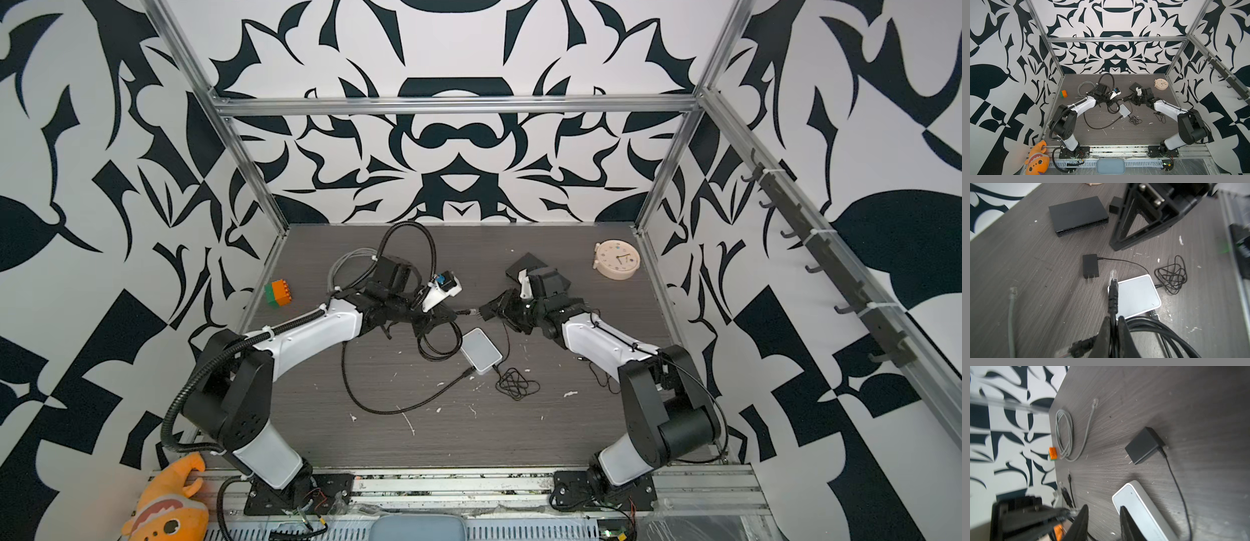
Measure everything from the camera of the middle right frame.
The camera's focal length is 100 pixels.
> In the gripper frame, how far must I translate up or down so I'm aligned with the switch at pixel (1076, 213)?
It's 9.0 cm up.
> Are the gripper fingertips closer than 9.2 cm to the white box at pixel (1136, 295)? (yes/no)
No.
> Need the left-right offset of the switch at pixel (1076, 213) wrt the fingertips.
Just about 10.9 cm left.
